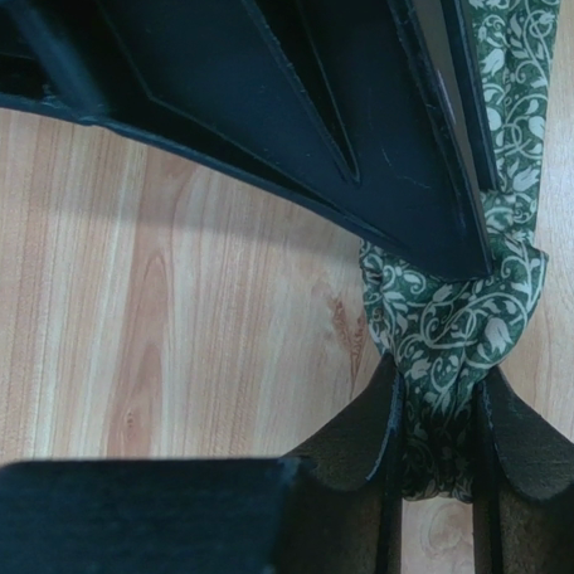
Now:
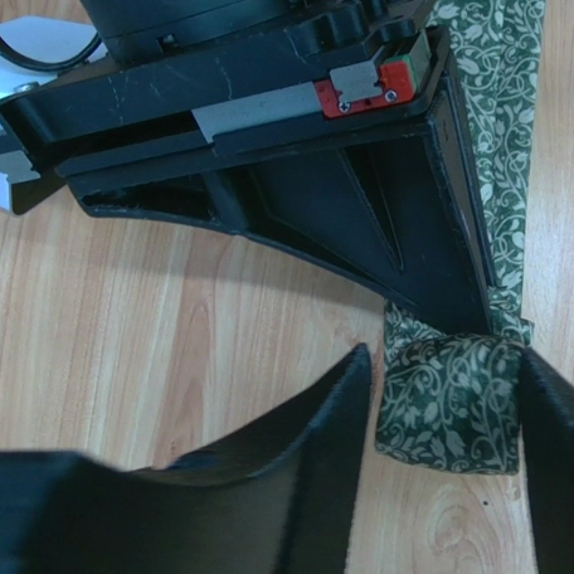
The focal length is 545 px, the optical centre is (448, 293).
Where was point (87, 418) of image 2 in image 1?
[36, 383]
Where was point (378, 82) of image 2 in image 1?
moved
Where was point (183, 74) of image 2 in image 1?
moved
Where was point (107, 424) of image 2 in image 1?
[58, 391]
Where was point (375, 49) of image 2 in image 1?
moved
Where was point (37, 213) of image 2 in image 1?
out of view
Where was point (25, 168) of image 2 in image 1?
moved
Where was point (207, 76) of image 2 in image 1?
moved
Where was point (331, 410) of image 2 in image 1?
on the gripper
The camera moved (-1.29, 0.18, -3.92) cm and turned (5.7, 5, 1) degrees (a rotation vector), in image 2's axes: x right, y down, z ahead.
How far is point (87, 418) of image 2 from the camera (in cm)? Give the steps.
In image 1: (36, 383)
Lens distortion: too large to triangulate
Depth ~ 19.0 cm
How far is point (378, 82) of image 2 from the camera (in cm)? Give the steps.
In image 1: it moved, so can't triangulate
Depth ~ 10.9 cm
